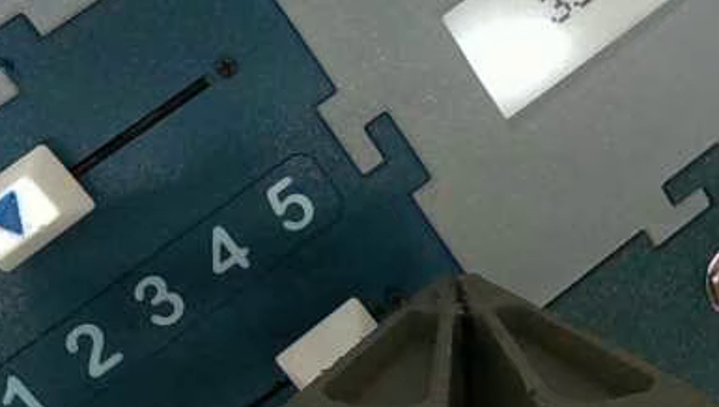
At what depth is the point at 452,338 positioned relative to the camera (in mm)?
109

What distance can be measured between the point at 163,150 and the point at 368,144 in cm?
3.9

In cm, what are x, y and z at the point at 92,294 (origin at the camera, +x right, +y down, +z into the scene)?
(-4.9, 1.7, 15.2)

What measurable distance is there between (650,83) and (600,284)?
45 mm

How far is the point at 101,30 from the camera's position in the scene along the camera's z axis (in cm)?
14.5

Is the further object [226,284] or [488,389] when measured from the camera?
[226,284]

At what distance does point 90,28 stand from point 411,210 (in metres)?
0.069

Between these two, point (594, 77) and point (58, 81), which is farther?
point (594, 77)

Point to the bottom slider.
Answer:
(327,344)

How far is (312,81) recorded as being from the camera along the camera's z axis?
0.504 feet

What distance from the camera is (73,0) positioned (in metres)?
0.143

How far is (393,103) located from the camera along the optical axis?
0.158 meters

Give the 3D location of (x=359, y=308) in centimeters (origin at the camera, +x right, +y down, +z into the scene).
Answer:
(0.0, 2.1, 16.2)

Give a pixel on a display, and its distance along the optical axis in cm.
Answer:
[570, 0], 16.3 cm

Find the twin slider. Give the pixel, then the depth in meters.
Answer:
[21, 208], 0.133 meters

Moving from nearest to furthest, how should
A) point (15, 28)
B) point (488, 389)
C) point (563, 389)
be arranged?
point (563, 389) → point (488, 389) → point (15, 28)

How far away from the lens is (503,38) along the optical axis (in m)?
0.161

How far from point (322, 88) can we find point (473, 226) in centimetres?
4.2

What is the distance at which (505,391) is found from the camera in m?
0.104

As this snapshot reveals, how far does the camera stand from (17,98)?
0.144m
